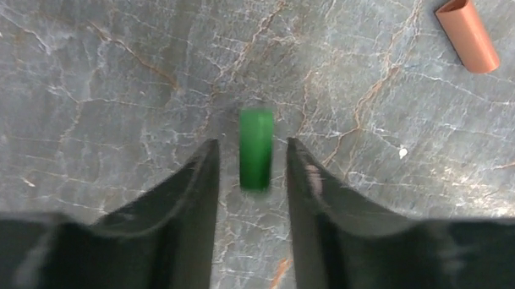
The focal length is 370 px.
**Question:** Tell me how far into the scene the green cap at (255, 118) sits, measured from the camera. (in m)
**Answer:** 0.144 m

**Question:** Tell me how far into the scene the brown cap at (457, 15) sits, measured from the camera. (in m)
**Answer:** 0.133 m

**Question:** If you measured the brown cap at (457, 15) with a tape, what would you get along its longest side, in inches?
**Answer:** 1.2 in

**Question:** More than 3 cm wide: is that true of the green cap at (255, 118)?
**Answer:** no

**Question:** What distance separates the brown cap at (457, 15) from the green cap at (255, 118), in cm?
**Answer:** 8.4 cm

